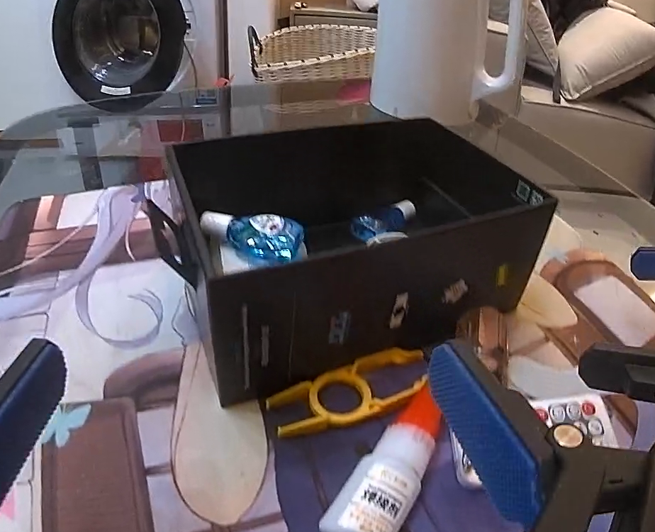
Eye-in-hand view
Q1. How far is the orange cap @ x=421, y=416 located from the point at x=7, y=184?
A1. Roughly 411mm

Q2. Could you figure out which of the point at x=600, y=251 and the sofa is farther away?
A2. The sofa

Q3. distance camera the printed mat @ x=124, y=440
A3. Roughly 158mm

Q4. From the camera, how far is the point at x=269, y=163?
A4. Roughly 246mm

